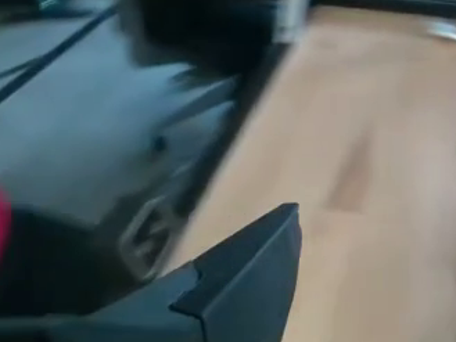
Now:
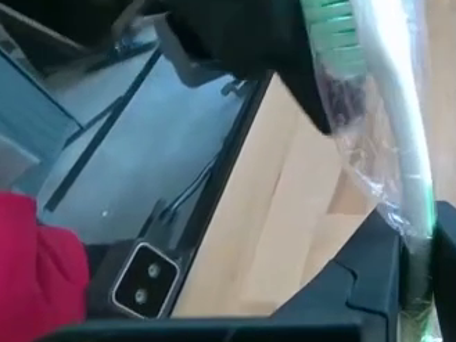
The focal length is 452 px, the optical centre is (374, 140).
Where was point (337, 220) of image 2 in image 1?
[336, 214]
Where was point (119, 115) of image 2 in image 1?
[34, 76]
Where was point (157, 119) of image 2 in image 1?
[79, 90]
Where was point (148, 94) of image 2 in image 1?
[75, 62]
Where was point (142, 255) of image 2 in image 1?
[156, 207]
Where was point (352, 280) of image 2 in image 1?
on the gripper
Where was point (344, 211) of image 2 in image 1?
[342, 207]
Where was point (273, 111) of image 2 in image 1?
[276, 108]
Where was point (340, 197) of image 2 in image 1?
[337, 195]
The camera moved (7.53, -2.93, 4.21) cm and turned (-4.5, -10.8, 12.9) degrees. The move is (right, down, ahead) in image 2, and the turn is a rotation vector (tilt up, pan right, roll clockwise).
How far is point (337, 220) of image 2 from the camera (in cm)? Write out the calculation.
In image 1: (336, 214)
Lens distortion: small
Without the rotation = (336, 214) rotated by (4.5, 10.8, -12.9) degrees = (434, 175)
Shift in x = 434 − 337 = 97 px
Pixels from centre = 434 − 374 = 60 px
Depth = (focal length × move right − pixels from centre × move ahead) / shift = (452 × 7.53 − 60 × 4.21) / 97 = (3403.56 − 252.6) / 97 = 3150.96 / 97 = 32.5 cm
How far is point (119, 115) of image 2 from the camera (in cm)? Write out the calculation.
In image 1: (34, 76)
Lens distortion: too large to triangulate
Depth ≈ 210.2 cm
